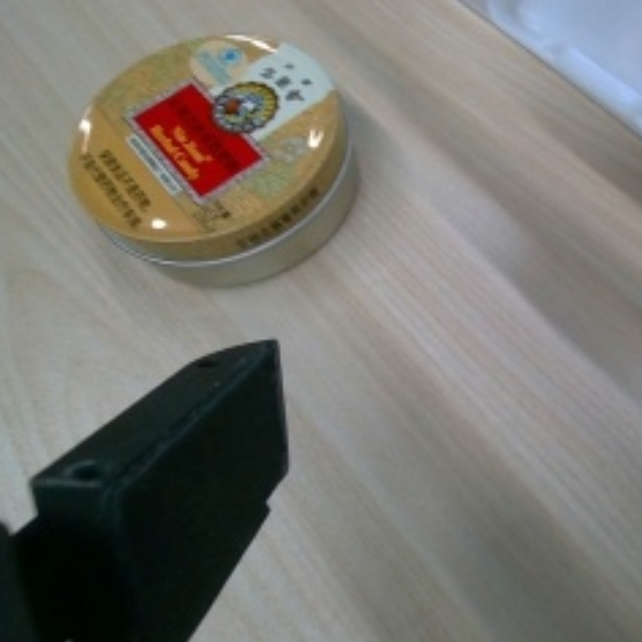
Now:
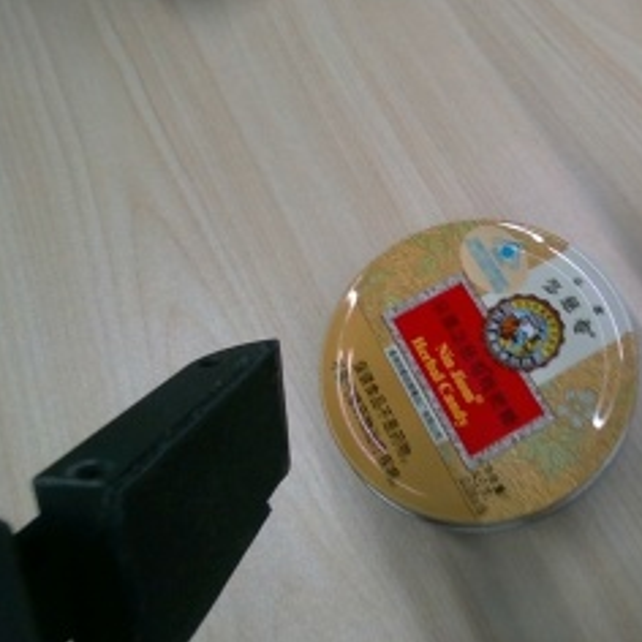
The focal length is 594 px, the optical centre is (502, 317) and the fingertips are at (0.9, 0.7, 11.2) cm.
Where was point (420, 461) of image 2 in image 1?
[158, 208]
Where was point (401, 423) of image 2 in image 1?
[141, 185]
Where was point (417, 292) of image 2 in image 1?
[153, 96]
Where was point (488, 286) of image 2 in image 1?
[214, 82]
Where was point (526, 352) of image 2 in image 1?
[247, 120]
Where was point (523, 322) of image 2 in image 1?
[244, 101]
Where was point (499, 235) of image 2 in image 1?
[223, 46]
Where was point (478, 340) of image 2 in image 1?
[207, 119]
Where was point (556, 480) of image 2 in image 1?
[272, 199]
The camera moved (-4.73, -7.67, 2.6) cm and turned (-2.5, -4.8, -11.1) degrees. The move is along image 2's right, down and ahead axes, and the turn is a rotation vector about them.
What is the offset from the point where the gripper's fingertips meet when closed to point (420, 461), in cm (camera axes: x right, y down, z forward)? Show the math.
Match in image 1: (158, 208)
Lens distortion: small
Corrected for the turn = (158, 208) rotated by (2.5, 4.8, 11.1) degrees = (246, 128)
Disparity in y = 128 - 461 = -333 px
Pixels from centre = 128 - 317 = -189 px
Depth = (focal length · move down - pixels from centre · move ahead) / disparity = (594 · (-7.67) - (-189) · 2.6) / (-333) = (-4555.98 - (-491.4)) / (-333) = -4064.58 / (-333) = 12.2 cm
Right of the camera = (x - centre x) · depth / focal length = (420 - 502) · 12.2 / 594 = -1.7 cm
Down from the camera = (y - centre y) · depth / focal length = (461 - 317) · 12.2 / 594 = 3.0 cm
Offset = (right, down, depth) - fingertips = (-1.7, 3.0, 12.2) - (0.9, 0.7, 11.2) = (-2.6, 2.3, 1.0) cm
Is that point where the fingertips would close? no
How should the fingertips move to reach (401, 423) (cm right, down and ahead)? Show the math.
Match in image 1: (141, 185)
Lens distortion: small
Corrected for the turn = (141, 185) rotated by (2.5, 4.8, 11.1) degrees = (235, 103)
Disparity in y = 103 - 423 = -320 px
Pixels from centre = 103 - 317 = -214 px
Depth = (focal length · move down - pixels from centre · move ahead) / disparity = (594 · (-7.67) - (-214) · 2.6) / (-320) = (-4555.98 - (-556.4)) / (-320) = -3999.58 / (-320) = 12.5 cm
Right of the camera = (x - centre x) · depth / focal length = (401 - 502) · 12.5 / 594 = -2.1 cm
Down from the camera = (y - centre y) · depth / focal length = (423 - 317) · 12.5 / 594 = 2.2 cm
Offset = (right, down, depth) - fingertips = (-2.1, 2.2, 12.5) - (0.9, 0.7, 11.2) = (-3.0, 1.5, 1.3) cm
Is that point where the fingertips would close? no
